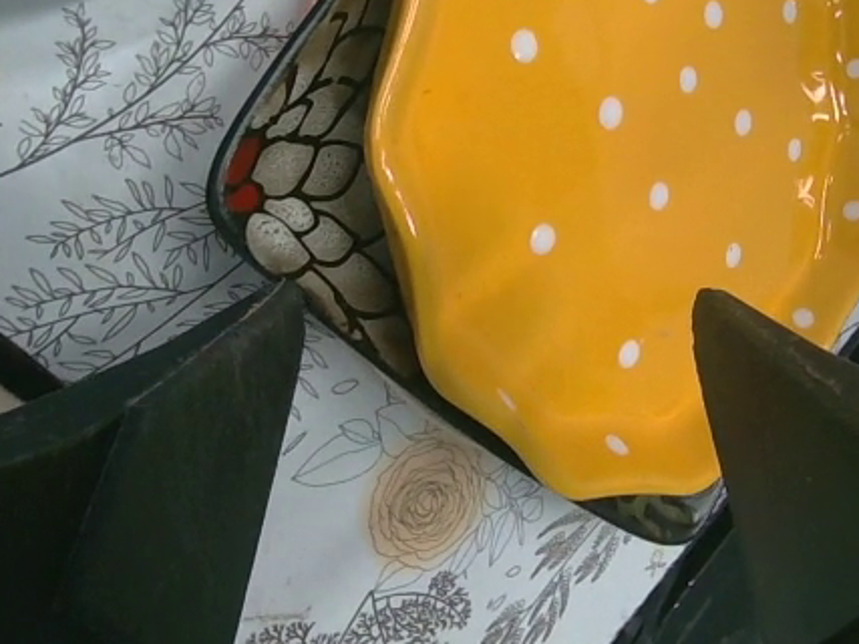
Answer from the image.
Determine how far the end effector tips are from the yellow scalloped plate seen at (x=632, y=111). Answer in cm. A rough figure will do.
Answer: 8
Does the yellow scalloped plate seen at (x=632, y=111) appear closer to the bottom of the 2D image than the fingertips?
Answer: no
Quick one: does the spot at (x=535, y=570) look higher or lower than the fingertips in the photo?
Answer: lower
